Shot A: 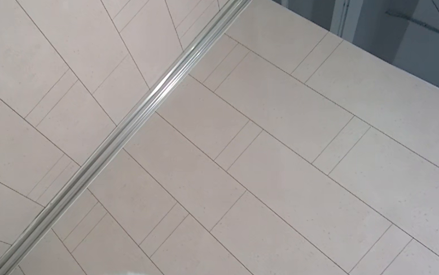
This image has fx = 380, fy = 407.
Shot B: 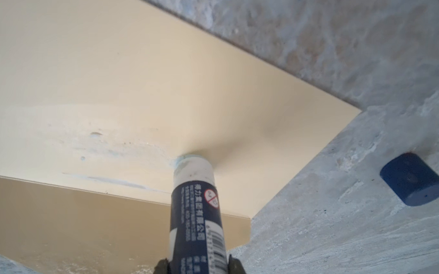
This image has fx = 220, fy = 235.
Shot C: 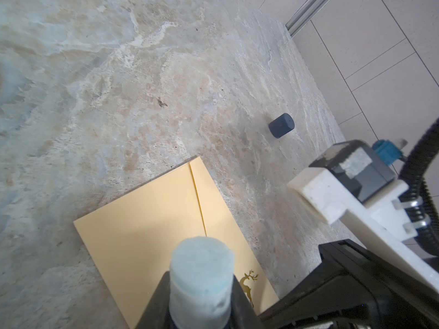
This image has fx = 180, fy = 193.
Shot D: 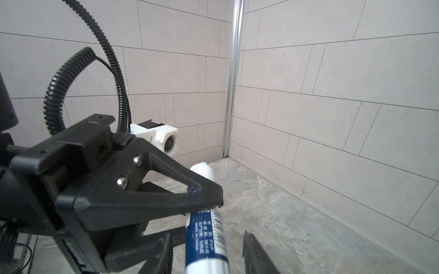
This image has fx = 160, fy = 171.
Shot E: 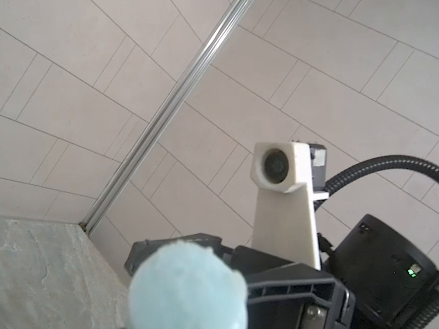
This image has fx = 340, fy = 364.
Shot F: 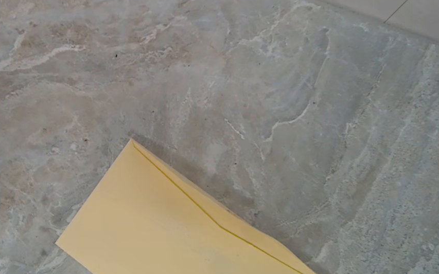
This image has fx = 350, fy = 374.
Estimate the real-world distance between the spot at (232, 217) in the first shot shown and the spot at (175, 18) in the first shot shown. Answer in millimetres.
about 438 mm
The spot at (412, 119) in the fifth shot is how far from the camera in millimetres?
about 768 mm
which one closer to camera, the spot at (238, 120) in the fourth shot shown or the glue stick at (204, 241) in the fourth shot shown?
the glue stick at (204, 241) in the fourth shot shown
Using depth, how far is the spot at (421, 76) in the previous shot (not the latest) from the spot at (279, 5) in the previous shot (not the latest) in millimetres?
about 368 mm
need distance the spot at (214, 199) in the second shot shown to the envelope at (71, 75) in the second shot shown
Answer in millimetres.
about 82 mm
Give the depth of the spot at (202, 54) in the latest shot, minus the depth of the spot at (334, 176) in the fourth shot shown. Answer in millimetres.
-146 mm
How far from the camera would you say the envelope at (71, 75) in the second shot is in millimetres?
about 87 mm
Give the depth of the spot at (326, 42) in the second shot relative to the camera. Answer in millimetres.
about 103 mm
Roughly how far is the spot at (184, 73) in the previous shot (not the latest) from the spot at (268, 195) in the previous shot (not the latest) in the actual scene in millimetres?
about 738 mm
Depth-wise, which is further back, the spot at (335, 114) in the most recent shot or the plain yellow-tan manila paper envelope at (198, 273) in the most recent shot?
the spot at (335, 114) in the most recent shot
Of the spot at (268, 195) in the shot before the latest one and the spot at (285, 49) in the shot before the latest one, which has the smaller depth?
the spot at (268, 195) in the shot before the latest one
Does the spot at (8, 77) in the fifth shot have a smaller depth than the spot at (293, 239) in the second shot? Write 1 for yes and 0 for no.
0
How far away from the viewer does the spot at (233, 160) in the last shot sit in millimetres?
about 346 mm
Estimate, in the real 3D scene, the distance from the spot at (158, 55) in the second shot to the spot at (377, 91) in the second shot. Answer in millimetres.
about 115 mm
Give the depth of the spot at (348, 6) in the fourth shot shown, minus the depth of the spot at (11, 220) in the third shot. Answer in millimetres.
387 mm
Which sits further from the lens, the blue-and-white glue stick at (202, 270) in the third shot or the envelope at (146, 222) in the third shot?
the envelope
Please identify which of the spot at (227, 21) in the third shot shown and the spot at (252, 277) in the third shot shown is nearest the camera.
the spot at (252, 277) in the third shot shown
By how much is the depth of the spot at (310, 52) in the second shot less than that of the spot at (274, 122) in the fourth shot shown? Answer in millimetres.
557 mm
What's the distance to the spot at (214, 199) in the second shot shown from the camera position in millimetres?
about 104 mm
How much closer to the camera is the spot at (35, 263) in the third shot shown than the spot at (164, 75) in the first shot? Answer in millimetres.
886 mm
